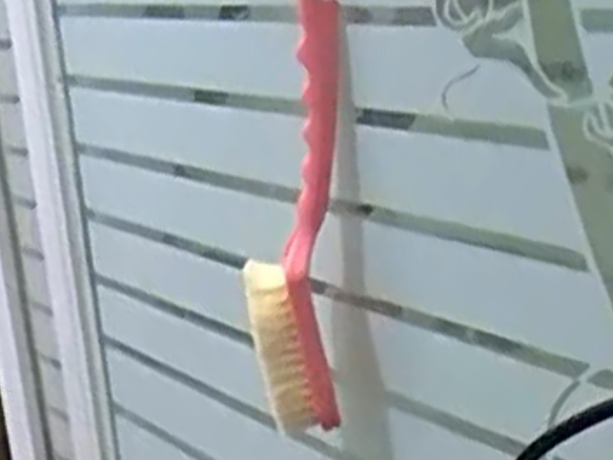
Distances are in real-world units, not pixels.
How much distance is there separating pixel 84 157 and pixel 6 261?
26.0 cm

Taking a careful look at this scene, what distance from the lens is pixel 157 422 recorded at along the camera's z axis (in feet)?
2.269

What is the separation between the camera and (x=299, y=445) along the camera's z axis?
57.1 centimetres

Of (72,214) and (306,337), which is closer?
(306,337)

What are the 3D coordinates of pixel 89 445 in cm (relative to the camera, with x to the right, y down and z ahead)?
(-15.0, 14.9, 77.6)

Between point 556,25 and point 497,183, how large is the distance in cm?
6.8

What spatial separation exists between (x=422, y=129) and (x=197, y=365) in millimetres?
248

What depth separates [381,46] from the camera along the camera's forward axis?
0.458m

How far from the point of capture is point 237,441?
24.48 inches

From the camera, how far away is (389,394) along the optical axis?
19.89 inches

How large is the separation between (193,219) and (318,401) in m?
0.156

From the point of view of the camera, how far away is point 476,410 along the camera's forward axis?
0.465 meters

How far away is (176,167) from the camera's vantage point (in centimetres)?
61.3

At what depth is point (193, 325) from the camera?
638mm

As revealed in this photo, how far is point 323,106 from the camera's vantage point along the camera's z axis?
0.478 m

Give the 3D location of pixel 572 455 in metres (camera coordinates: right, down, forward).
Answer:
(0.101, 0.085, 0.424)

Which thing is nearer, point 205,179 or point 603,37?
point 603,37

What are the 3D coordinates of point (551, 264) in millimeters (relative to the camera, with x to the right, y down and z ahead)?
(90, 13, 412)

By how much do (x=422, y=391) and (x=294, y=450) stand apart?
11.3 cm

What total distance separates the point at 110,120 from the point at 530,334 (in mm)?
323

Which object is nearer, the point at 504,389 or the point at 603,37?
the point at 603,37

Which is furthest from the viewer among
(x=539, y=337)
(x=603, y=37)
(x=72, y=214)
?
(x=72, y=214)

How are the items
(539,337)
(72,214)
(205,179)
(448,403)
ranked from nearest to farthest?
(539,337), (448,403), (205,179), (72,214)
